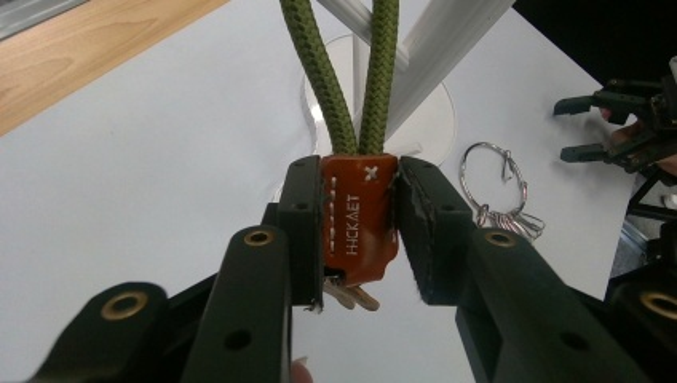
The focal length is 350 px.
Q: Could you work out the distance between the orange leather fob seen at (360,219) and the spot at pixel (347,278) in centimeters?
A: As the crow flies, the orange leather fob seen at (360,219) to the spot at pixel (347,278) is 1.8 centimetres.
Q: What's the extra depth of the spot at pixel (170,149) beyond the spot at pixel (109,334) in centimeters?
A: The spot at pixel (170,149) is more remote from the camera than the spot at pixel (109,334) by 22.1 centimetres.
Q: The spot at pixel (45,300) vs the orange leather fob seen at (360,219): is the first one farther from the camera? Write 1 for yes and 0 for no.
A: 1
